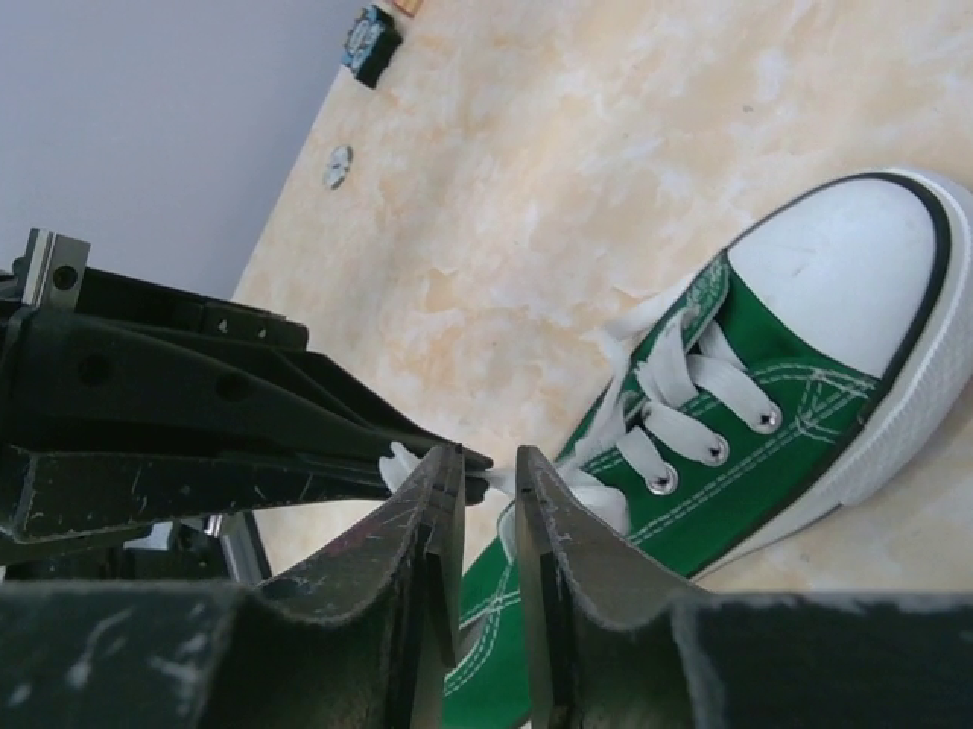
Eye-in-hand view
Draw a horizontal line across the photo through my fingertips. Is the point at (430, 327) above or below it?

In the photo, the point at (430, 327) is above the fingertips.

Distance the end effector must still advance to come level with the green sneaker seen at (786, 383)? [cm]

3.5 centimetres forward.

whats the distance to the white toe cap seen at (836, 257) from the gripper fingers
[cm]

My estimate: 11.8 centimetres.

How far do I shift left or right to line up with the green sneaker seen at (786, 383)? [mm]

Probably 83 millimetres to the right.

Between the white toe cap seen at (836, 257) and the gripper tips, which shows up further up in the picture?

The white toe cap seen at (836, 257) is further up in the picture.

